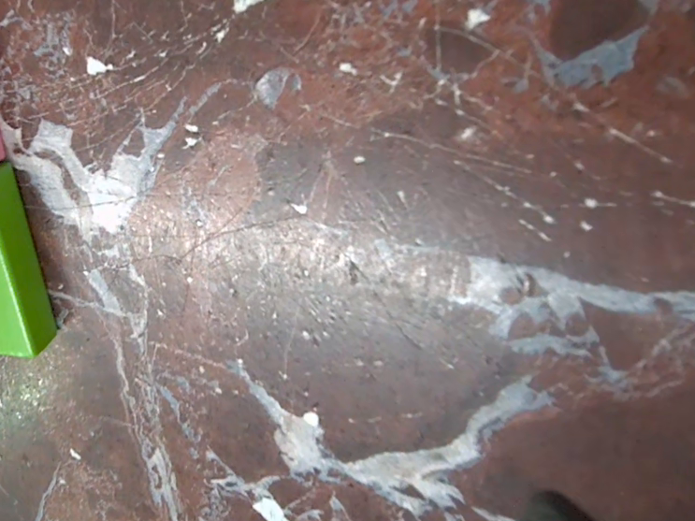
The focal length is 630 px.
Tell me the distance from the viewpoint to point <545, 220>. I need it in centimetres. 16.2 centimetres or so.
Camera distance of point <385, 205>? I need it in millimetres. Point <385, 205> sits about 167 millimetres away.
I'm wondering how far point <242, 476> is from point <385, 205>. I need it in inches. It's about 4.2 inches.
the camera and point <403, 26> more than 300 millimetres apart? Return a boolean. false
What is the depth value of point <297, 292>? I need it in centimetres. 18.4 centimetres.
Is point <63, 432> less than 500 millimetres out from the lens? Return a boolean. true
